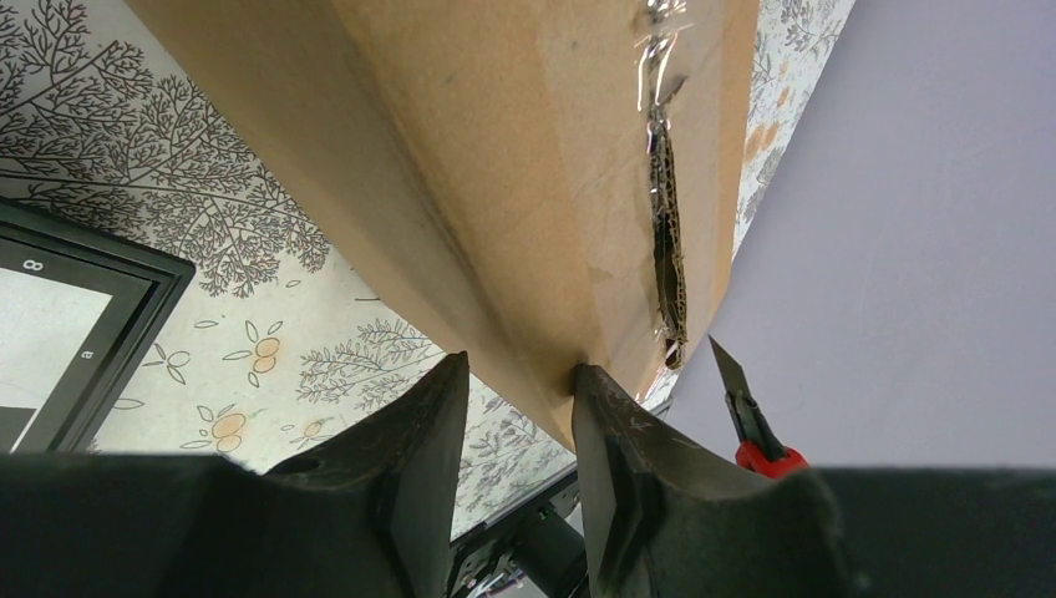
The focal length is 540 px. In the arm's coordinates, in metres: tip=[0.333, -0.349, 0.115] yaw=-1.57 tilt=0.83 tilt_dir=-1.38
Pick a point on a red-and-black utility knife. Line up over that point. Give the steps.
Red-and-black utility knife: at (767, 457)
Where the gripper would land: (522, 372)
Gap right in the picture ≈ 0.034 m
Gap up in the picture ≈ -0.016 m
Picture right, in the arm's axes = (cos(yaw), sin(yaw)) = (cos(-1.57), sin(-1.57)) = (0.001, -1.000)
Picture up, in the arm's axes = (-sin(yaw), cos(yaw)) = (1.000, 0.001)
Move = gap right × picture right + gap up × picture up = 0.034 × (0.001, -1.000) + (-0.016) × (1.000, 0.001) = (-0.016, -0.034) m
Target = tip + move = (0.333, -0.349) + (-0.016, -0.034) = (0.317, -0.383) m
Length of the move = √((-0.016)² + (-0.034)²) = 0.038 m
Lined up before moving (within 0.02 m)? 0.038 ≥ 0.02, so no
